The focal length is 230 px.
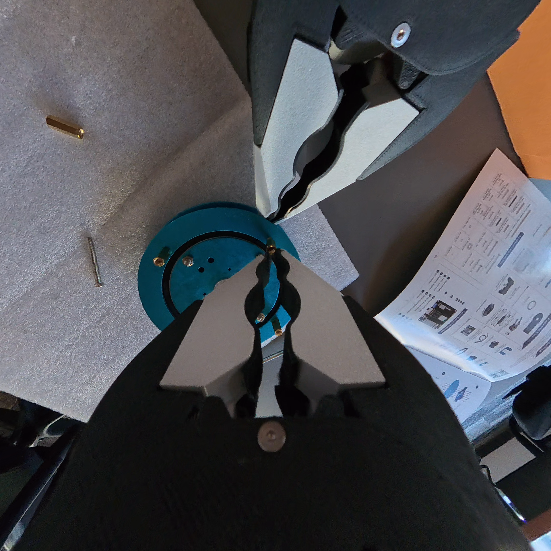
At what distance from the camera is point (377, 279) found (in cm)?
23.7

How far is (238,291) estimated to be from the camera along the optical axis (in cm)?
10.1

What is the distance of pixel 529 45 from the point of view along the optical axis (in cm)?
14.3

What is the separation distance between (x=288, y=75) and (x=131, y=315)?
7.74 inches

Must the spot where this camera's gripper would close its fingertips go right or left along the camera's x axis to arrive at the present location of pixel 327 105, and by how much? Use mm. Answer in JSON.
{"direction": "right", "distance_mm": 23}

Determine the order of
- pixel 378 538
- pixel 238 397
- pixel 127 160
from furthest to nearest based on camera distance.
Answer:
pixel 127 160
pixel 238 397
pixel 378 538

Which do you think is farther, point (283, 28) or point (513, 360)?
point (513, 360)

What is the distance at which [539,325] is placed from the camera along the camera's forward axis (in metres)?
0.294

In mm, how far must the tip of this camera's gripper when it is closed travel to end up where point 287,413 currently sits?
240

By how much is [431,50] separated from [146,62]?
0.143 metres

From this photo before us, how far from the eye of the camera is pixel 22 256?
157 mm

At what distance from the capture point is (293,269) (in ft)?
0.378

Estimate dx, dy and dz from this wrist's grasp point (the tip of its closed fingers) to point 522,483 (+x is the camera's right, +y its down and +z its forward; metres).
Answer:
(0.819, 0.700, 0.612)

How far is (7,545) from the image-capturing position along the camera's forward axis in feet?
1.588

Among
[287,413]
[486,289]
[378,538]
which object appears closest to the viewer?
[378,538]

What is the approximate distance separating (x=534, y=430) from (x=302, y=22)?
1.745 m

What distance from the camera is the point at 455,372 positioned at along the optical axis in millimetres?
327

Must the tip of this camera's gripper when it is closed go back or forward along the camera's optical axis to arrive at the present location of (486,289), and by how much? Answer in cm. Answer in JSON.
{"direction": "forward", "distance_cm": 9.9}

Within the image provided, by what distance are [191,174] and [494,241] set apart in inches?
11.44

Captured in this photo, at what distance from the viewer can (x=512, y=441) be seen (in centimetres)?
208.8

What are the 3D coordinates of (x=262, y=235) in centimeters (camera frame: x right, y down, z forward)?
(-0.9, -2.8, 16.4)

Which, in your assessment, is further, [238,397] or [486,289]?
[486,289]

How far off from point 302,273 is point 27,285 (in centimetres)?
19.9

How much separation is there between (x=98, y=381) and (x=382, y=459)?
0.256 metres

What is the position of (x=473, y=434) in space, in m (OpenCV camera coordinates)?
(1.742, 1.397, 2.033)

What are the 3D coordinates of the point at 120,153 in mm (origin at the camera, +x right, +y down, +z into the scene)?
(-97, -77, 146)

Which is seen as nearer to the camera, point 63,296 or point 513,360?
point 63,296
